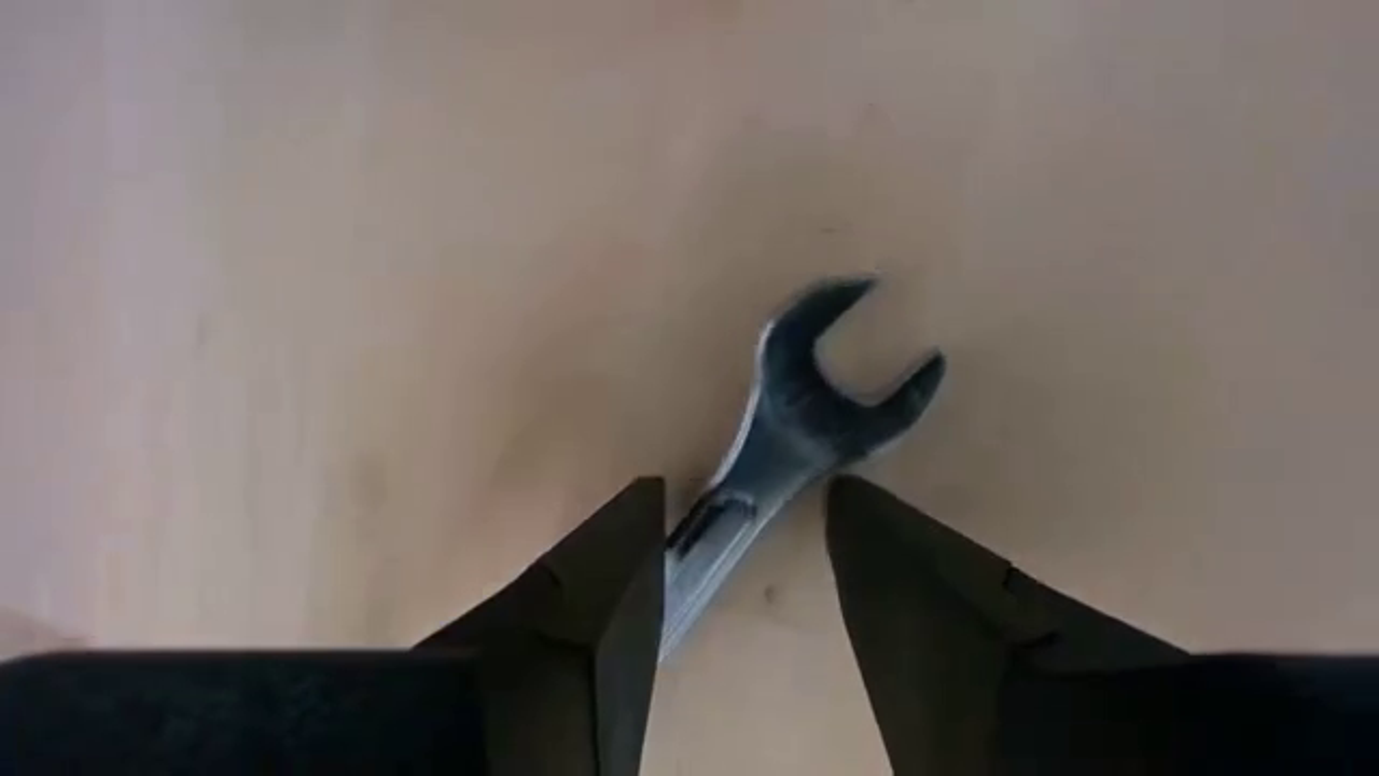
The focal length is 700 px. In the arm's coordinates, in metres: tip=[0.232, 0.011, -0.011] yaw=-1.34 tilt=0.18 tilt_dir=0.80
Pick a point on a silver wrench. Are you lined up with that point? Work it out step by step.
Silver wrench: pixel (811, 430)
Going straight down, the gripper lands at: (759, 516)
Gap right in the image ≈ 0.008 m
Gap up in the image ≈ 0.016 m
Image right, in the arm's axes = (cos(yaw), sin(yaw)) = (cos(-1.34), sin(-1.34)) = (0.229, -0.973)
Image up, in the arm's axes = (-sin(yaw), cos(yaw)) = (0.973, 0.229)
Move = gap right × image right + gap up × image up = 0.008 × (0.229, -0.973) + 0.016 × (0.973, 0.229) = (0.017, -0.004) m
Goal = tip + move = (0.232, 0.011) + (0.017, -0.004) = (0.249, 0.007) m
Distance to move = √(0.017² + (-0.004)²) = 0.017 m
Lined up (within 0.02 m)? 0.017 < 0.02, so yes
